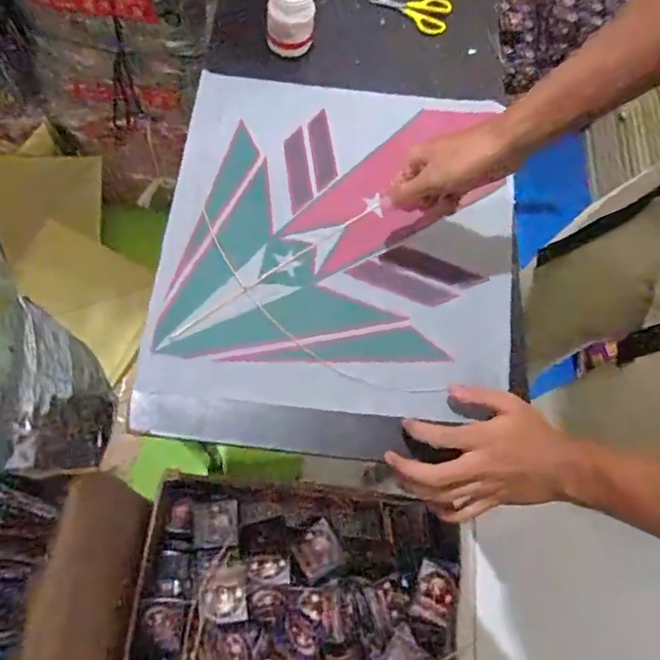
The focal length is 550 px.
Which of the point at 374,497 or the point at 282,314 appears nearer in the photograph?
the point at 282,314

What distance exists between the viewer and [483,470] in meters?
0.514

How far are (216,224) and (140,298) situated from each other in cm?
72.1

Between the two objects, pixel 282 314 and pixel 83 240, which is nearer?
pixel 282 314

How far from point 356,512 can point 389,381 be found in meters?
0.343

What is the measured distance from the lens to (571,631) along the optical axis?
1274 mm

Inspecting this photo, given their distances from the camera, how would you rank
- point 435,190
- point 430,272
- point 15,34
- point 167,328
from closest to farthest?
1. point 435,190
2. point 167,328
3. point 430,272
4. point 15,34

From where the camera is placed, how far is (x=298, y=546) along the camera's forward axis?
0.801m

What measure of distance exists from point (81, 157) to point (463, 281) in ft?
2.973

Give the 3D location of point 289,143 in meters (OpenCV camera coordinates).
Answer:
(-0.049, -0.225, 0.636)

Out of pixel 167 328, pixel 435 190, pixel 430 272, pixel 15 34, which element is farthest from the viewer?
pixel 15 34

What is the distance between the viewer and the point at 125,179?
119.8cm

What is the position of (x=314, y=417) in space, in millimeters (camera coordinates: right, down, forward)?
(-16, 84, 547)

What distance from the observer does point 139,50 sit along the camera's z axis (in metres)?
0.886

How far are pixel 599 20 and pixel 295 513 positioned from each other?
155.1cm

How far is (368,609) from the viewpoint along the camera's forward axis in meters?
0.796

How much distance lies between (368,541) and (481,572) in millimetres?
626

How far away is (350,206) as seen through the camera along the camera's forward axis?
2.050ft

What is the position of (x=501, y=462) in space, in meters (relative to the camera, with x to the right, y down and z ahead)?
(0.151, 0.114, 0.510)

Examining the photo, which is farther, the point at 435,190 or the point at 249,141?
the point at 249,141

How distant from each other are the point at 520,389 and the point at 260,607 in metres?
0.448

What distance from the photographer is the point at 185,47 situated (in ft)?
2.924

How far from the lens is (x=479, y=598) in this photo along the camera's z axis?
1.286m
